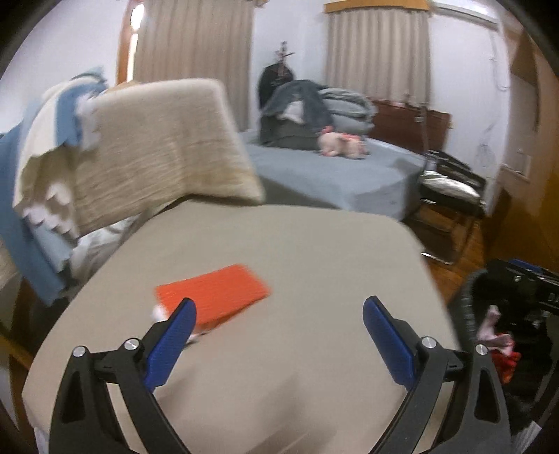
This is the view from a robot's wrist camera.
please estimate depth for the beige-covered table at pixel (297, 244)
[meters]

~0.359 meters

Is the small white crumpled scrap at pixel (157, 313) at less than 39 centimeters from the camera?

yep

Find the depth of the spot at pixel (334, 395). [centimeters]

~16.0 centimeters

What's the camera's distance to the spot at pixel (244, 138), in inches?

~64.7 inches

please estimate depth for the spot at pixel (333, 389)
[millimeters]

~165 millimeters

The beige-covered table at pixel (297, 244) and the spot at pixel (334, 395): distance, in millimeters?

~244 millimeters

